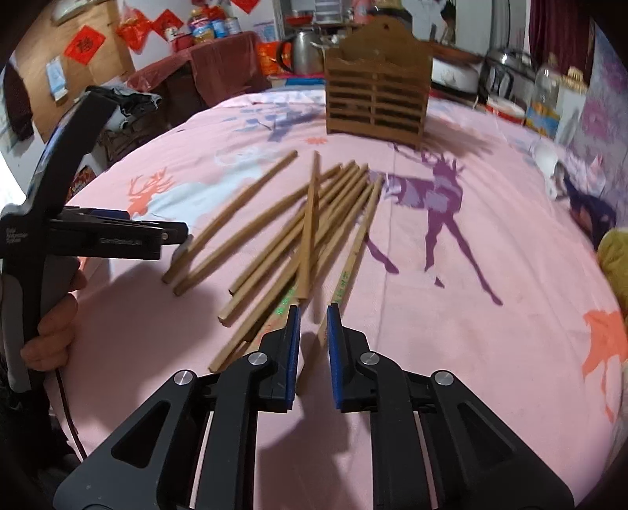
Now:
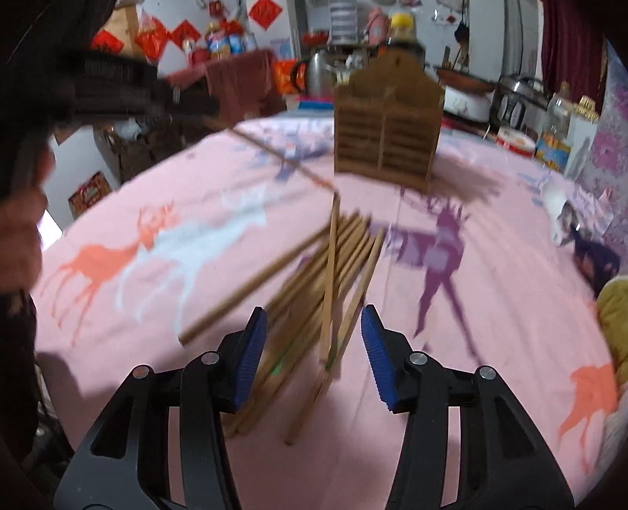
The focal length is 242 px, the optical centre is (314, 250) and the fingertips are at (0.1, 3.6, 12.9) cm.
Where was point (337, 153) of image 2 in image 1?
[329, 113]
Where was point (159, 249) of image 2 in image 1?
[153, 210]
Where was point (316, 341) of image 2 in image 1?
[323, 276]
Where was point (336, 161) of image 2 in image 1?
[329, 120]
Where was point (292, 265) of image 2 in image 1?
[291, 209]
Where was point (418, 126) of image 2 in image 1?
[408, 85]
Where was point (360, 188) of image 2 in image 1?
[354, 144]
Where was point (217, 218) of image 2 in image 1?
[211, 177]
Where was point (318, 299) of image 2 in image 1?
[321, 237]
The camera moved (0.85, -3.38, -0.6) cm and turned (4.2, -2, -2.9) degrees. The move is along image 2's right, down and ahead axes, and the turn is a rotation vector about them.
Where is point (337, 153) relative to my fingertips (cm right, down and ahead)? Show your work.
Same point in image 1: (329, 113)
Lens distortion: too large to triangulate
Depth by eye ≈ 32.8 cm
Right of the camera ≈ 3.3 cm
Down from the camera ≈ -14.0 cm
Offset = (right, down, depth) - fingertips = (3.3, -14.0, 32.8) - (0.1, 3.6, 12.9) = (3.2, -17.6, 19.9) cm
Would the fingertips close on that exact spot? no
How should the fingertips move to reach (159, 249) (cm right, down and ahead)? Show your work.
Same point in image 1: (153, 210)
Lens distortion: too large to triangulate
Depth by eye ≈ 23.3 cm
Right of the camera ≈ -17.4 cm
Down from the camera ≈ -0.1 cm
Offset = (right, down, depth) - fingertips = (-17.4, -0.1, 23.3) - (0.1, 3.6, 12.9) = (-17.5, -3.7, 10.4) cm
Would the fingertips close on that exact spot? no
